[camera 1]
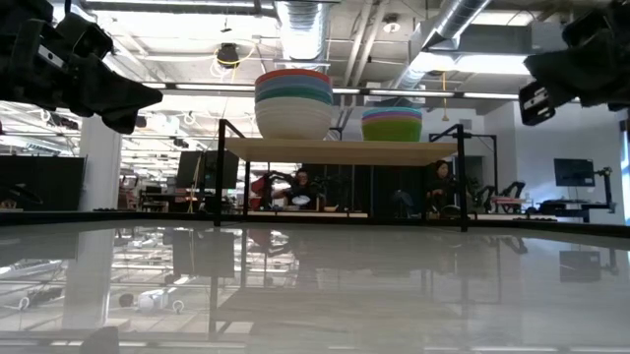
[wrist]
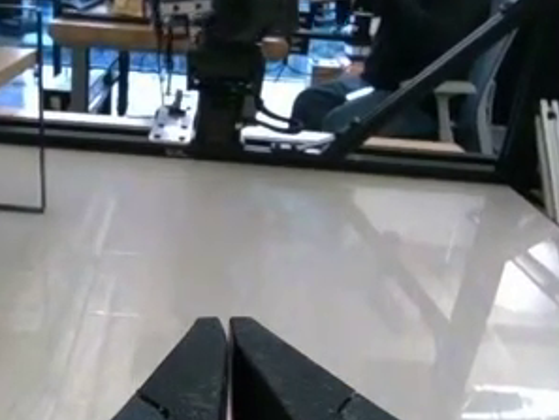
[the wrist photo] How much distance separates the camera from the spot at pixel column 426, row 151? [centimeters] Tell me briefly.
Somewhere near 86.0 cm.

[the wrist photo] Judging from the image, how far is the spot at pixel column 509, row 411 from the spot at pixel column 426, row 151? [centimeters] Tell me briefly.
50.8 cm or so.

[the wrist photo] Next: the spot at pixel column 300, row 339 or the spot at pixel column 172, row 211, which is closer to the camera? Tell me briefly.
The spot at pixel column 300, row 339 is nearer.

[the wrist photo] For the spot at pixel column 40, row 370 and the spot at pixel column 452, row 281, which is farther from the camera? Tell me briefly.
The spot at pixel column 452, row 281 is further.

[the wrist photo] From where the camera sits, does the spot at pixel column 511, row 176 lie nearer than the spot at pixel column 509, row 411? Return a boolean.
false

